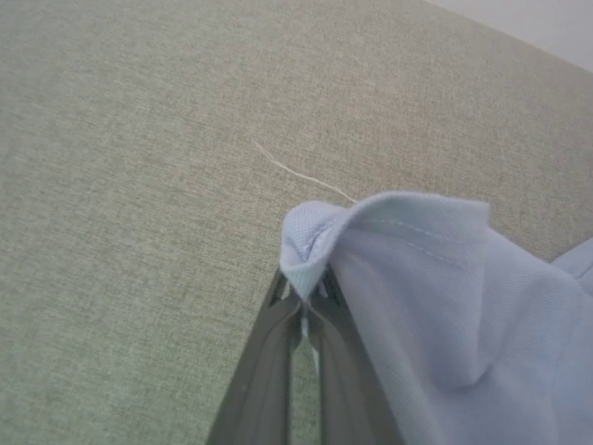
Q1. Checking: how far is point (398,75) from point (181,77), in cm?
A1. Roughly 13.8 cm.

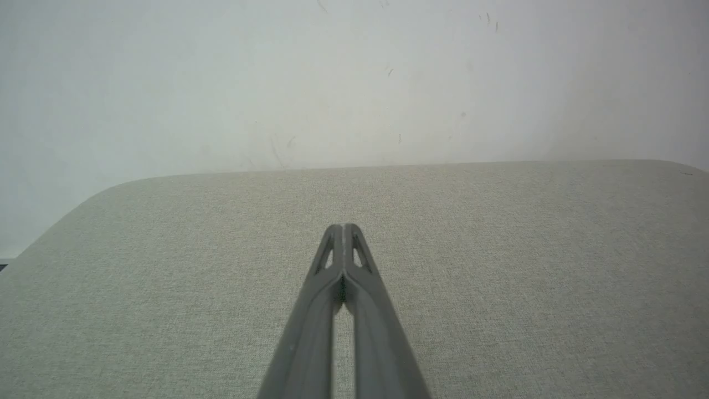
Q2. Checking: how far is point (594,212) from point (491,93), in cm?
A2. Roughly 30.8 cm.

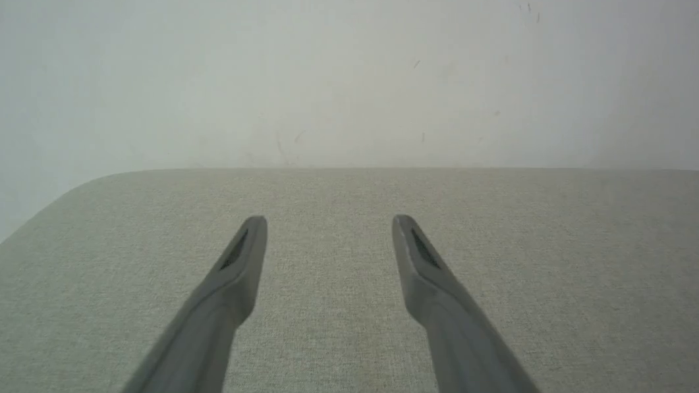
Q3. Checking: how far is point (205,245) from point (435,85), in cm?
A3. Roughly 43.9 cm.

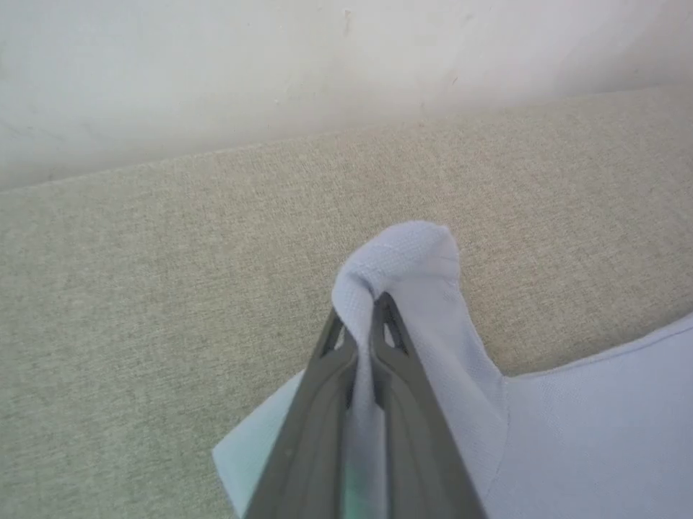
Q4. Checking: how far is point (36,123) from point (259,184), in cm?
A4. Roughly 21.8 cm.

